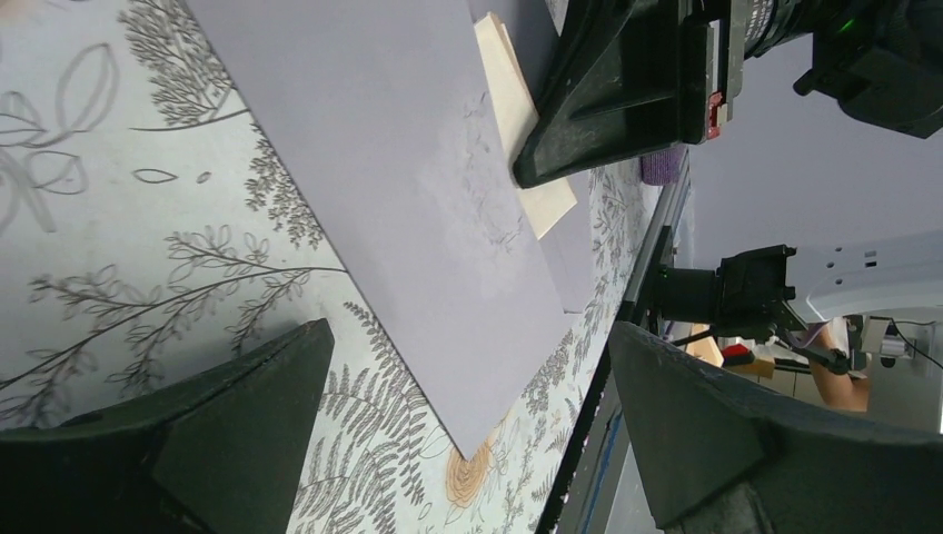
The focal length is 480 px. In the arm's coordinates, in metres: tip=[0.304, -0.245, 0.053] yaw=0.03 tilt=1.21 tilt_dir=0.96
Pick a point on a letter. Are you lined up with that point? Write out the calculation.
Letter: at (503, 78)
Where the gripper would land if lowered vertically: (367, 322)
Gap right in the image ~ 0.045 m
Gap up in the image ~ 0.095 m
Image right, in the arm's axes = (cos(yaw), sin(yaw)) = (cos(0.03), sin(0.03)) = (1.000, 0.030)
Image up, in the arm's axes = (-sin(yaw), cos(yaw)) = (-0.030, 1.000)
Move = gap right * image right + gap up * image up = 0.045 * (1.000, 0.030) + 0.095 * (-0.030, 1.000) = (0.042, 0.096) m
New position = tip + move = (0.304, -0.245) + (0.042, 0.096) = (0.346, -0.149) m
Distance to move = sqrt(0.042**2 + 0.096**2) = 0.105 m
Lined up (within 0.02 m)? 0.105 >= 0.02, so no
